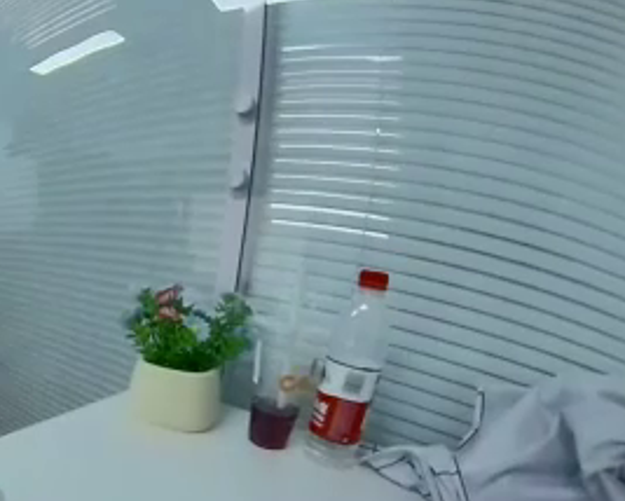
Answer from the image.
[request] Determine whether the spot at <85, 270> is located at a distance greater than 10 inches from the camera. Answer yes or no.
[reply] yes
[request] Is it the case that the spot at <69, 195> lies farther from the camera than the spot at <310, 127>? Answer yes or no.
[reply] yes
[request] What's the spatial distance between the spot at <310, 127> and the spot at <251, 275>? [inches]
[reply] 8.7 inches or so.
